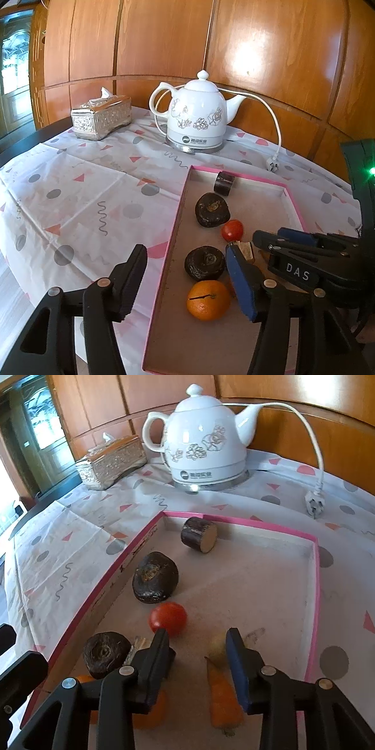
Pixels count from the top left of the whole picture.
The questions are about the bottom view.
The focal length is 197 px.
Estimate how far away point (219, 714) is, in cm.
10.3
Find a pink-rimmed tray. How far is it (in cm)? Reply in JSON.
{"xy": [316, 581], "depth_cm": 14.1}
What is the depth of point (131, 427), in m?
0.519
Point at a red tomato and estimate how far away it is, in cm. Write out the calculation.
Pixel: (168, 618)
Endpoints: (151, 612), (185, 624)
Size in pixels = sqrt((185 - 151)^2 + (624 - 612)^2) = 36 px
Real size ≈ 2.9 cm
Distance from the camera = focal length * real size / size in pixels = 197 * 2.9 / 36 = 15.9 cm
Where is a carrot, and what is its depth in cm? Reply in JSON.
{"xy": [224, 696], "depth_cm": 11.2}
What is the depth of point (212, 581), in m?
0.190
